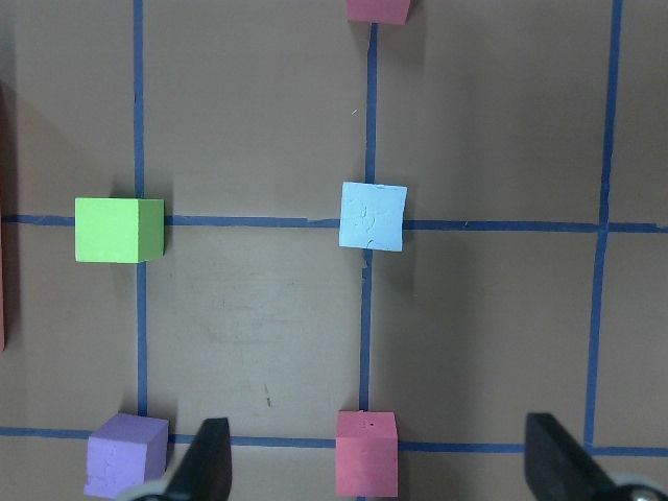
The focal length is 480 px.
> camera to point column 601, row 310 distance pls
Measure in centimeters. Roughly is fine.
51
> the depth at point column 9, row 44 (centimeters)? Roughly is fine.
50
> How much distance separates the camera from point column 255, row 350 (centimeters)? Roughly is fine.
52
> Point column 541, row 315 is how far from point column 456, row 318 (centimeters)? Roughly is fine.
9
> Give me the range from the camera to point column 541, row 315. Measure in centimeters. Roughly is fine.
51
> What distance is point column 509, row 474 from the camera at (centimeters)? Roughly is fine.
52
> Let me know the depth of point column 456, row 318. Measure in centimeters. Roughly is fine.
51
> Find the depth of point column 116, row 17. Measure in centimeters. Roughly is fine.
50
